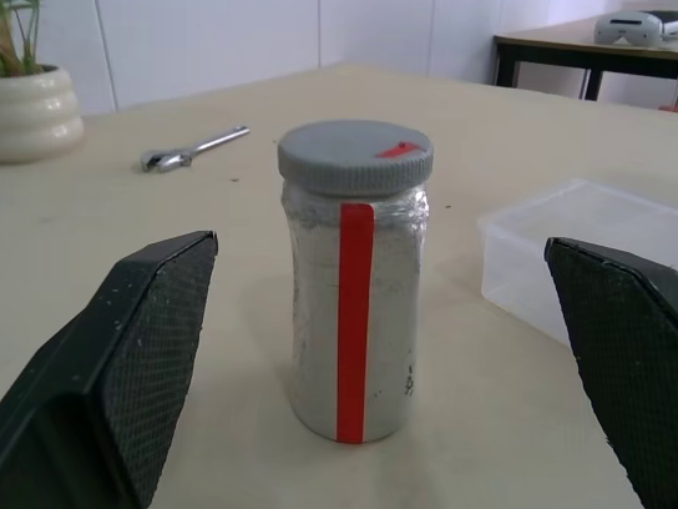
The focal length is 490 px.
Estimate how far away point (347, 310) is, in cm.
15.8
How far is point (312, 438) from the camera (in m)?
0.180
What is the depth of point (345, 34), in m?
0.882
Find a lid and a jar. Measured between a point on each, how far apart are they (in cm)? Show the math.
Lid: at (353, 159), depth ≈ 14.4 cm
Jar: at (355, 206), depth ≈ 14.5 cm
Offset across the image ≈ 1.4 cm
Depth offset = 14.5 - 14.4 = 0.1 cm
Total distance = √(offset across the image² + depth offset²) = √(1.4² + 0.1²) = 1.4 cm
